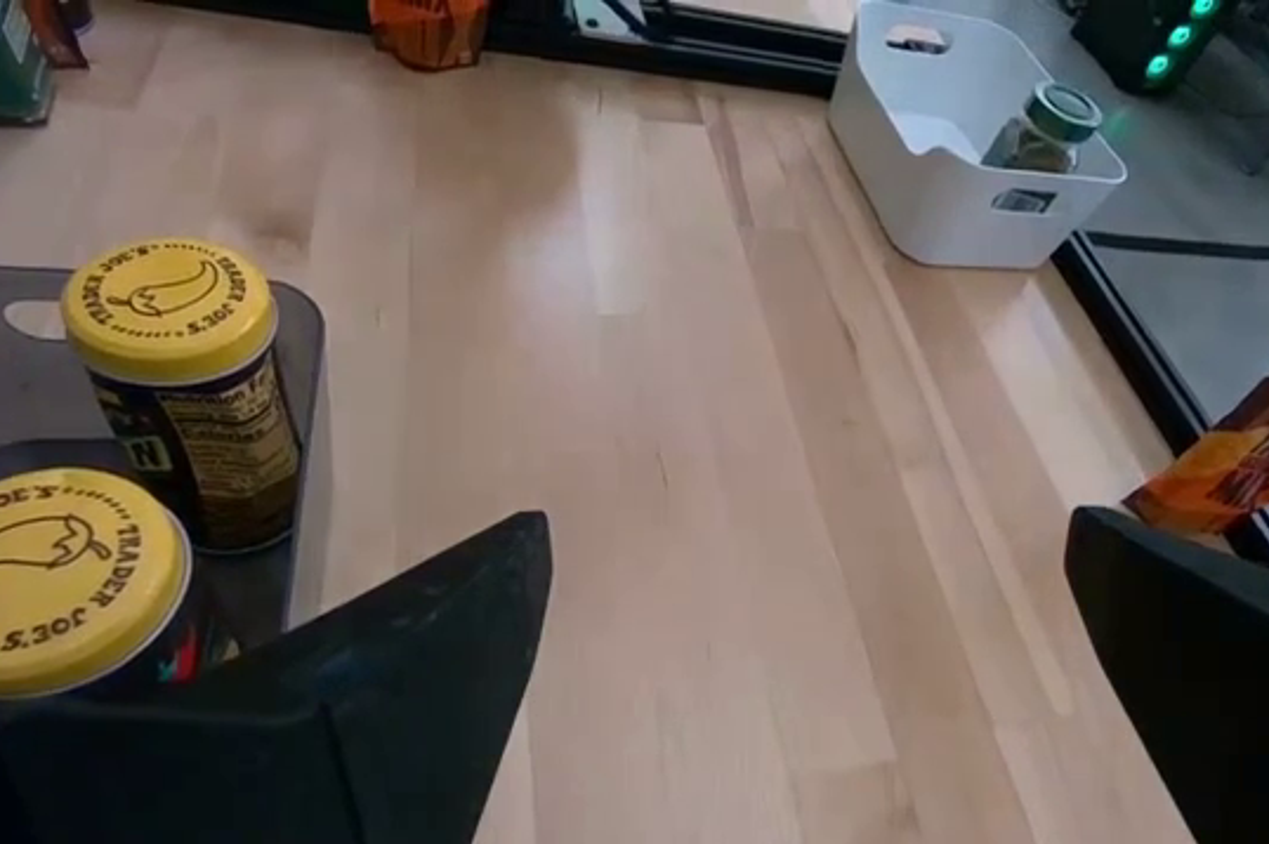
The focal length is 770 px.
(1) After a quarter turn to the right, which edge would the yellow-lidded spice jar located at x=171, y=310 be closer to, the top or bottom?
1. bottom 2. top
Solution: 2
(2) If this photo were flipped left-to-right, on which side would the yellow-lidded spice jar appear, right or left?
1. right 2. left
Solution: 1
